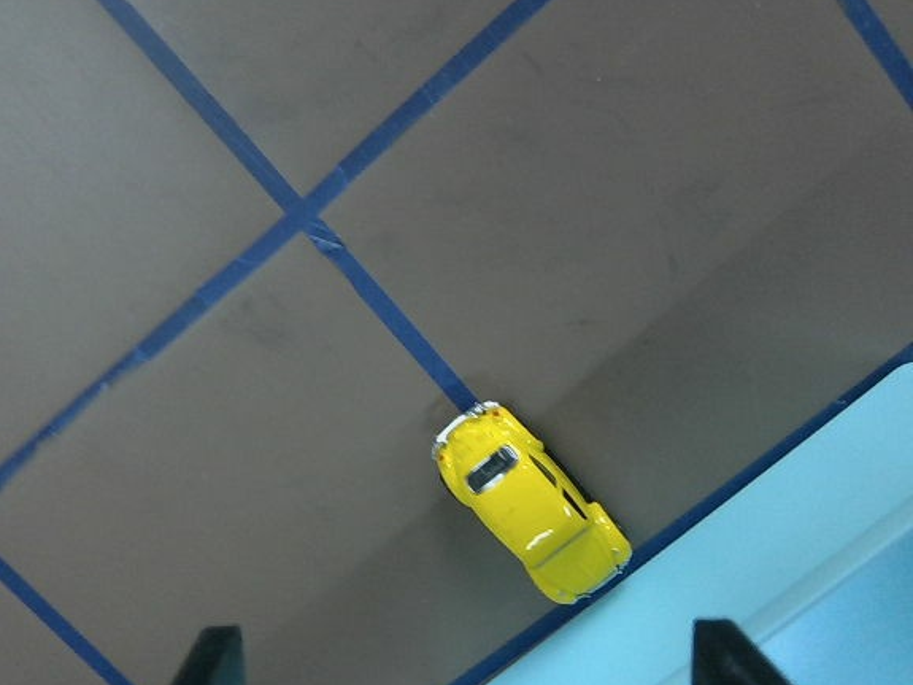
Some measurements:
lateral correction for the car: right by 2.7 centimeters
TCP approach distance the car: 17.4 centimeters
